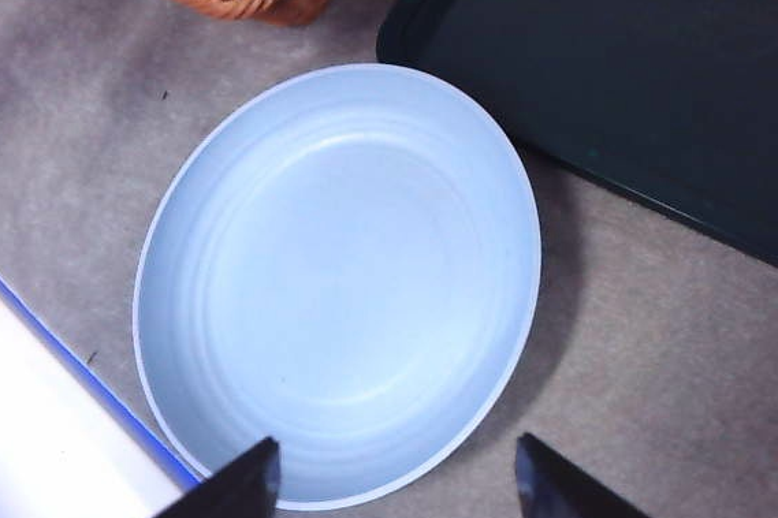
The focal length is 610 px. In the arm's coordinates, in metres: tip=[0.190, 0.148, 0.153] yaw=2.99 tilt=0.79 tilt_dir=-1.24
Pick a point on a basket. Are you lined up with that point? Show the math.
Basket: at (278, 2)
Going straight down, the gripper lands at: (539, 480)
Gap right in the image: about -0.104 m
Gap up in the image: about 0.223 m
Image right, in the arm's axes = (cos(yaw), sin(yaw)) = (cos(2.99), sin(2.99)) = (-0.989, 0.151)
Image up, in the arm's axes = (-sin(yaw), cos(yaw)) = (-0.151, -0.989)
Move = gap right * image right + gap up * image up = -0.104 * (-0.989, 0.151) + 0.223 * (-0.151, -0.989) = (0.069, -0.236) m
Target = tip + move = (0.190, 0.148) + (0.069, -0.236) = (0.259, -0.088) m
Distance to move = sqrt(0.069^2 + (-0.236)^2) = 0.246 m
Lined up (within 0.02 m)? 0.246 >= 0.02, so no
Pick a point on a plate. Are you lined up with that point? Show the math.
Plate: at (335, 294)
Going straight down, the gripper lands at: (539, 480)
Gap right in the image: about -0.090 m
Gap up in the image: about 0.084 m
Image right, in the arm's axes = (cos(yaw), sin(yaw)) = (cos(2.99), sin(2.99)) = (-0.989, 0.151)
Image up, in the arm's axes = (-sin(yaw), cos(yaw)) = (-0.151, -0.989)
Move = gap right * image right + gap up * image up = -0.090 * (-0.989, 0.151) + 0.084 * (-0.151, -0.989) = (0.076, -0.097) m
Target = tip + move = (0.190, 0.148) + (0.076, -0.097) = (0.266, 0.051) m
Distance to move = sqrt(0.076^2 + (-0.097)^2) = 0.123 m
Lined up (within 0.02 m)? 0.123 >= 0.02, so no
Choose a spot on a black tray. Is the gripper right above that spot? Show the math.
Black tray: at (676, 90)
Going straight down, the gripper lands at: (539, 480)
Gap right in the image: about 0.065 m
Gap up in the image: about 0.151 m
Image right, in the arm's axes = (cos(yaw), sin(yaw)) = (cos(2.99), sin(2.99)) = (-0.989, 0.151)
Image up, in the arm's axes = (-sin(yaw), cos(yaw)) = (-0.151, -0.989)
Move = gap right * image right + gap up * image up = 0.065 * (-0.989, 0.151) + 0.151 * (-0.151, -0.989) = (-0.087, -0.140) m
Target = tip + move = (0.190, 0.148) + (-0.087, -0.140) = (0.103, 0.008) m
Distance to move = sqrt((-0.087)^2 + (-0.140)^2) = 0.165 m
Lined up (within 0.02 m)? 0.165 >= 0.02, so no
